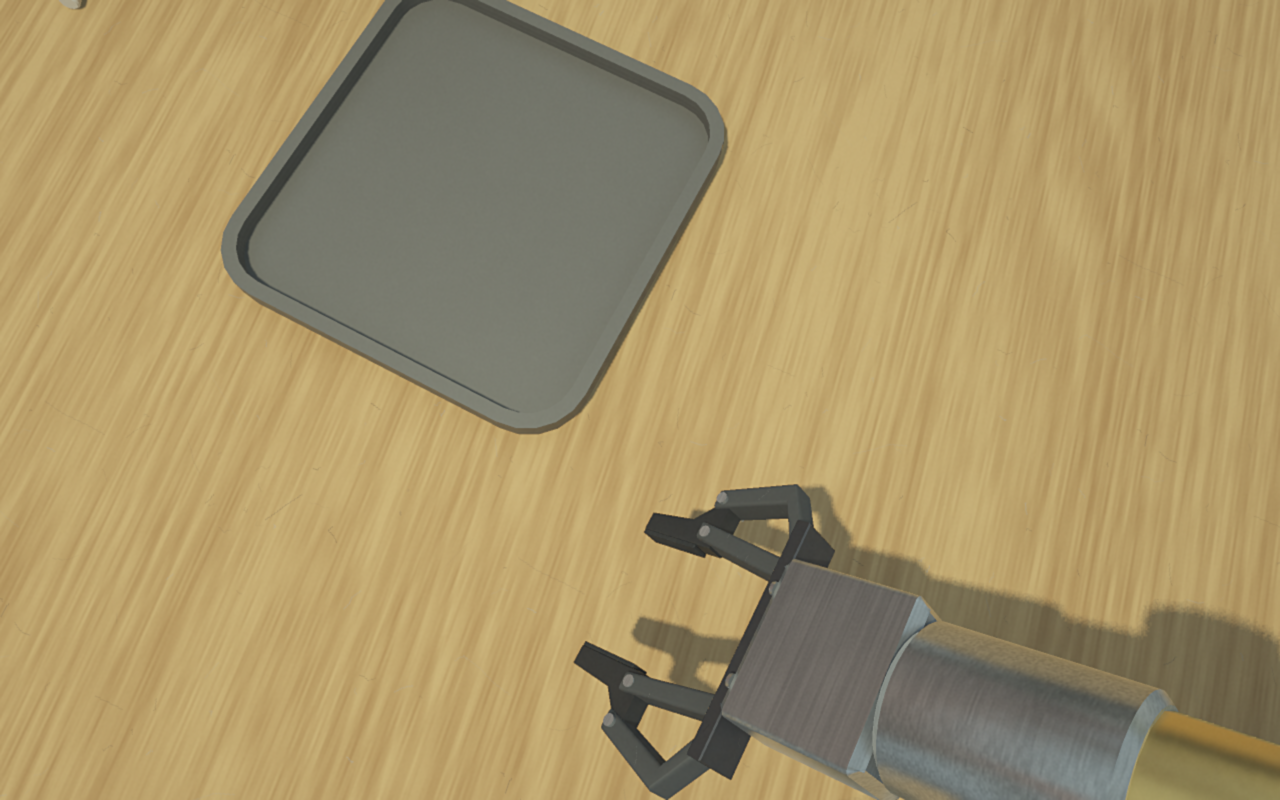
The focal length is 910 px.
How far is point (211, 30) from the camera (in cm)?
53.0
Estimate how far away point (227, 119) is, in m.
0.514
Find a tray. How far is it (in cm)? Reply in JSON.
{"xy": [478, 205], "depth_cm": 49.9}
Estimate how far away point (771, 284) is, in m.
0.493
